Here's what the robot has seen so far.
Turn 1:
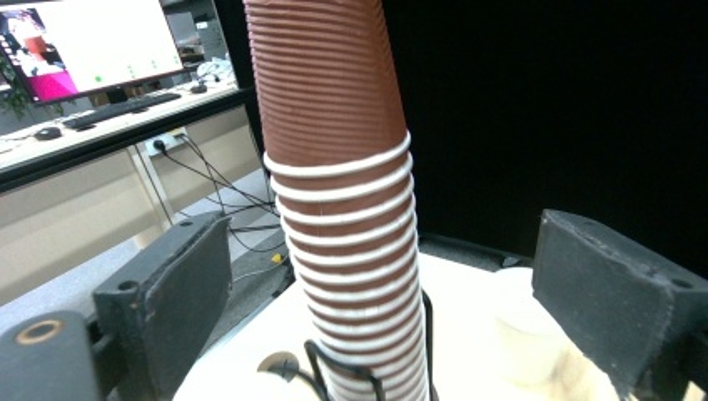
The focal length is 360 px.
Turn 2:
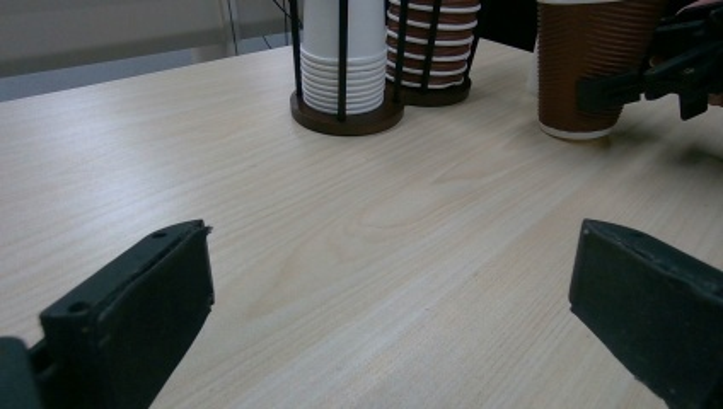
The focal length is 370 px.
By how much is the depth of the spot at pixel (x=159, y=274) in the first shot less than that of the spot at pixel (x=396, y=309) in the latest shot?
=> 116 mm
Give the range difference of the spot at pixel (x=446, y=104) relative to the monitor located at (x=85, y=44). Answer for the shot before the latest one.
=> About -781 mm
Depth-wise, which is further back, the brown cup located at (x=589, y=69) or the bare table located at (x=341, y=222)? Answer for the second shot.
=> The brown cup
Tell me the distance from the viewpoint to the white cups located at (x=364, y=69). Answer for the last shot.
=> About 298 mm
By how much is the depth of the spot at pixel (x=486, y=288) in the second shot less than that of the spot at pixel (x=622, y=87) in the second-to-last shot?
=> 289 mm
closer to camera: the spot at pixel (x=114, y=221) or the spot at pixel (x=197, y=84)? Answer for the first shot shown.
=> The spot at pixel (x=114, y=221)
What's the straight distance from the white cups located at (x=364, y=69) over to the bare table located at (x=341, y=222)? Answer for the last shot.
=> About 139 mm
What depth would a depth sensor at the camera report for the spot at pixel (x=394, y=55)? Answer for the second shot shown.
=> About 357 mm
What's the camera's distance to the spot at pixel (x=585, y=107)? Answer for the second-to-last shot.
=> About 522 mm
